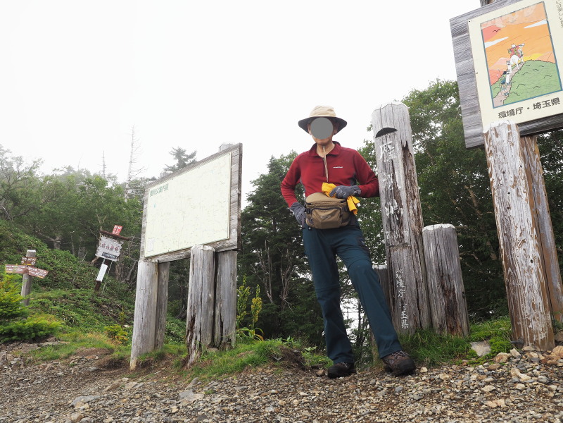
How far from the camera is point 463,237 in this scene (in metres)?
13.1

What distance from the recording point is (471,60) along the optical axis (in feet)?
12.1

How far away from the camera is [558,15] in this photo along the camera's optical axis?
10.9ft

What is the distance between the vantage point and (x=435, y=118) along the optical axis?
16.1 metres

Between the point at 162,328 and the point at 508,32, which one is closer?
the point at 508,32

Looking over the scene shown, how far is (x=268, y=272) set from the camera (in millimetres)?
19438

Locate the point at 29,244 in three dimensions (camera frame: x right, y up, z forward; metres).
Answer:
(-13.50, -1.75, 21.56)

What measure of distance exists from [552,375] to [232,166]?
396 centimetres

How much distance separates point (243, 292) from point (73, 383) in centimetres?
266

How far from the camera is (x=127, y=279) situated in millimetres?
24516

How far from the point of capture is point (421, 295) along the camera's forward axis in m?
3.42

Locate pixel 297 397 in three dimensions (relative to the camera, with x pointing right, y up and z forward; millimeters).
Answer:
(120, -1410, 3053)

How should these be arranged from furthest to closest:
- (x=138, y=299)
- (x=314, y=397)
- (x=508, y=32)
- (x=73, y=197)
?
(x=73, y=197)
(x=138, y=299)
(x=508, y=32)
(x=314, y=397)

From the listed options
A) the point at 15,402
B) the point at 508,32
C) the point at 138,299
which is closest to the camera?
the point at 508,32

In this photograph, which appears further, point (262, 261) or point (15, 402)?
point (262, 261)

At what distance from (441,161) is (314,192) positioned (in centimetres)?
1188

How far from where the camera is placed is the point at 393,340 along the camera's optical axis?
10.1 feet

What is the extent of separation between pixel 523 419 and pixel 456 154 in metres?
13.2

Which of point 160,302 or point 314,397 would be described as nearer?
point 314,397

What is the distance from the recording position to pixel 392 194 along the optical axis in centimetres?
370

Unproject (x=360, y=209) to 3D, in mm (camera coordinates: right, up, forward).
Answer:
(3176, 99, 16172)

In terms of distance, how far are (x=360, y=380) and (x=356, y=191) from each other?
1545 millimetres

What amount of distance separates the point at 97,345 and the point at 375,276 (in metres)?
6.91
